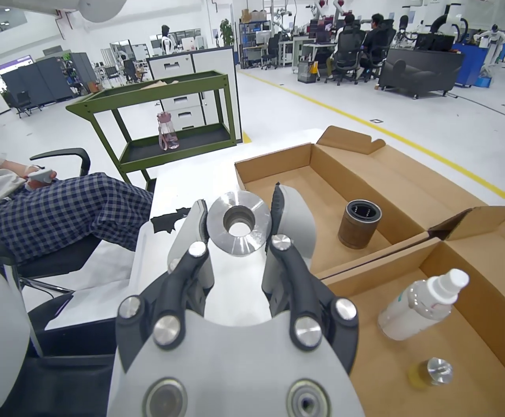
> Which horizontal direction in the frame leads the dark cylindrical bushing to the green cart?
left
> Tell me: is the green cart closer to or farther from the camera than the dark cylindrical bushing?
farther
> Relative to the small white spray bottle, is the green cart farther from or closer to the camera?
farther
